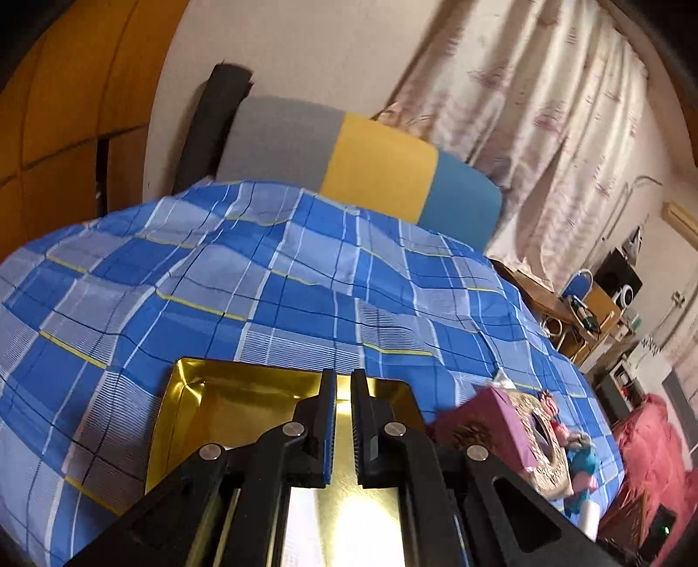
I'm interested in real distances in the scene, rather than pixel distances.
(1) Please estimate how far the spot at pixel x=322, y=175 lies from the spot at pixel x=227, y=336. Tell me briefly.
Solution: About 69.2 centimeters apart.
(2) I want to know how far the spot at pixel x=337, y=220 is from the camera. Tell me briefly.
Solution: About 65.7 centimeters.
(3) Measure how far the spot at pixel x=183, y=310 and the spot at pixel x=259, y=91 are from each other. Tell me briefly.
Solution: Roughly 97.9 centimeters in a straight line.
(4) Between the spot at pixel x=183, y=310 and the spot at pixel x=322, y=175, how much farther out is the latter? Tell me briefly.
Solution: Depth difference is 48.9 centimeters.
